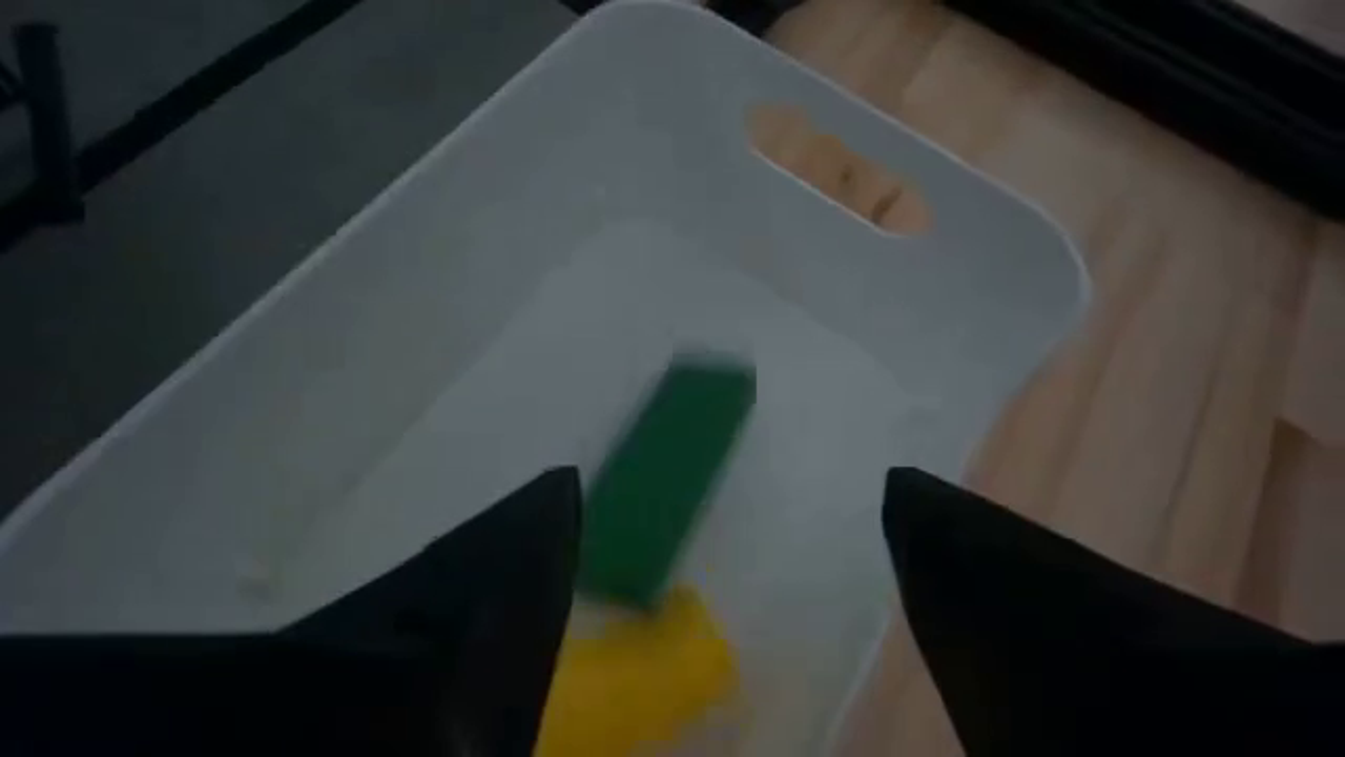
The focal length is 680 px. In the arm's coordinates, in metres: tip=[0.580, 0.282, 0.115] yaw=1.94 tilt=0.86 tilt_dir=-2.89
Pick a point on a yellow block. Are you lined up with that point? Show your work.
Yellow block: pixel (639, 671)
Where the gripper would land if lowered vertically: (681, 595)
Gap right in the picture ≈ -0.010 m
Gap up in the picture ≈ -0.019 m
Picture right, in the arm's axes = (cos(yaw), sin(yaw)) = (cos(1.94), sin(1.94)) = (-0.361, 0.933)
Picture up, in the arm's axes = (-sin(yaw), cos(yaw)) = (-0.933, -0.361)
Move = gap right * picture right + gap up * picture up = -0.010 * (-0.361, 0.933) + (-0.019) * (-0.933, -0.361) = (0.021, -0.002) m
Target = tip + move = (0.580, 0.282) + (0.021, -0.002) = (0.601, 0.280) m
Distance to move = sqrt(0.021^2 + (-0.002)^2) = 0.021 m
Lined up (within 0.02 m)? 0.021 >= 0.02, so no
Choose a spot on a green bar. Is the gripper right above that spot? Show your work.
Green bar: pixel (667, 474)
Where the gripper would land if lowered vertically: (681, 595)
Gap right in the picture ≈ -0.004 m
Gap up in the picture ≈ 0.031 m
Picture right, in the arm's axes = (cos(yaw), sin(yaw)) = (cos(1.94), sin(1.94)) = (-0.361, 0.933)
Picture up, in the arm's axes = (-sin(yaw), cos(yaw)) = (-0.933, -0.361)
Move = gap right * picture right + gap up * picture up = -0.004 * (-0.361, 0.933) + 0.031 * (-0.933, -0.361) = (-0.027, -0.015) m
Target = tip + move = (0.580, 0.282) + (-0.027, -0.015) = (0.553, 0.267) m
Distance to move = sqrt((-0.027)^2 + (-0.015)^2) = 0.031 m
Lined up (within 0.02 m)? 0.031 >= 0.02, so no
